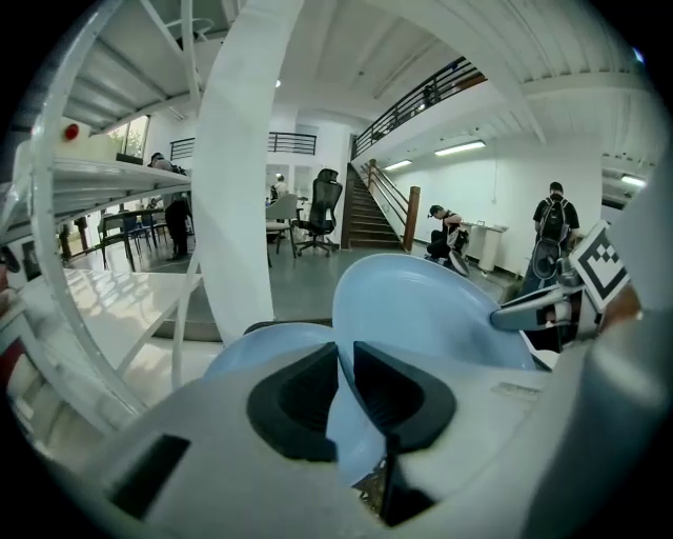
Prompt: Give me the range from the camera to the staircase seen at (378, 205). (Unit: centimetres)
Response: 397

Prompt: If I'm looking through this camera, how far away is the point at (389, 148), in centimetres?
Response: 335

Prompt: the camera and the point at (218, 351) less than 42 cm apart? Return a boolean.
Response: false

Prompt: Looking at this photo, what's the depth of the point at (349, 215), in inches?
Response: 100

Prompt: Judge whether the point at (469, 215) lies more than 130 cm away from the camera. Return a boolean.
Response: true

